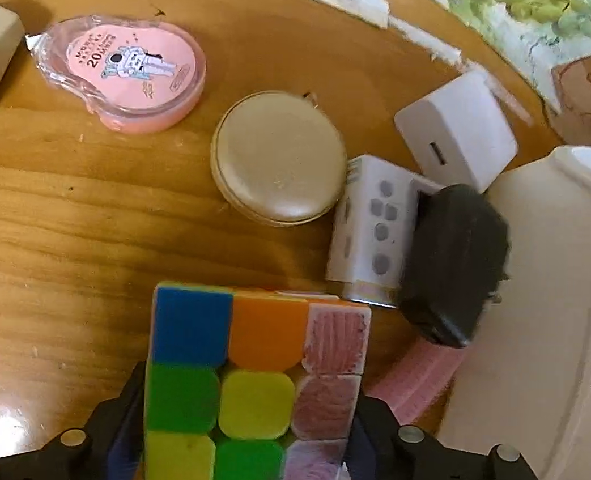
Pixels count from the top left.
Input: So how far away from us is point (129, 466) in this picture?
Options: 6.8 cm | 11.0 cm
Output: 6.8 cm
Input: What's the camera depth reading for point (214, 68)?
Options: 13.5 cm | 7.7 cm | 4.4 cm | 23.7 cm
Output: 13.5 cm
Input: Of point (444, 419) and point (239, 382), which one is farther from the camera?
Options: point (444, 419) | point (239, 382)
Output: point (444, 419)
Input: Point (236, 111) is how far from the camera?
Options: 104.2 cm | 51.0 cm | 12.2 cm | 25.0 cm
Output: 12.2 cm
